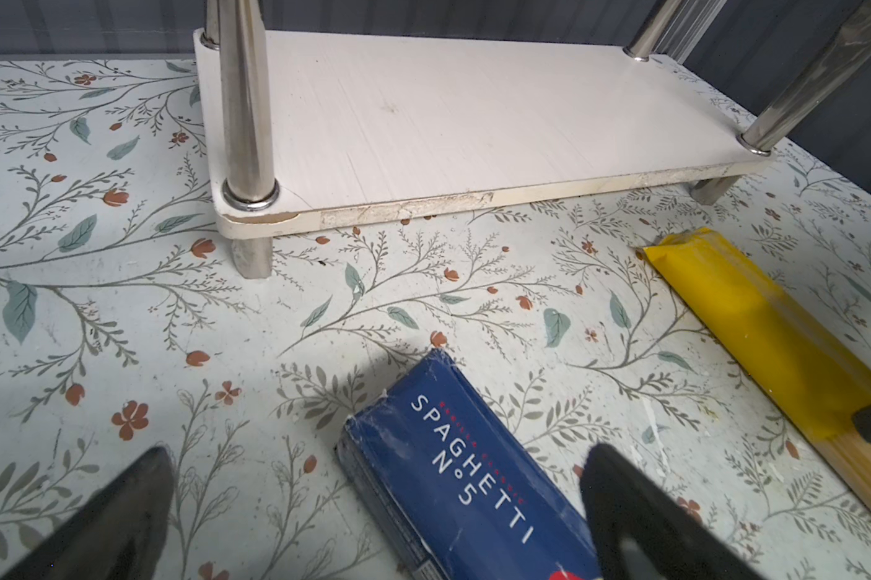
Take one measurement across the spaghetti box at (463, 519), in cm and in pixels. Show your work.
Real span ≈ 7.0 cm
Opposite edges: (407, 566), (533, 462)
Span in pixels = √((533 - 407)² + (566 - 462)²) = 163 px
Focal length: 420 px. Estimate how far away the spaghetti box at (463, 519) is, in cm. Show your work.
Distance from the camera = focal length × real span / span in pixels = 420 × 7.0 / 163 = 18.0 cm
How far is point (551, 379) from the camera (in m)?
0.27
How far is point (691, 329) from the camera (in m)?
0.32
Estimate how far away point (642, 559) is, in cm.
7.7
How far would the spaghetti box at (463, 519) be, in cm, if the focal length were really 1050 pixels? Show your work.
Distance from the camera = focal length × real span / span in pixels = 1050 × 7.0 / 163 = 45.1 cm
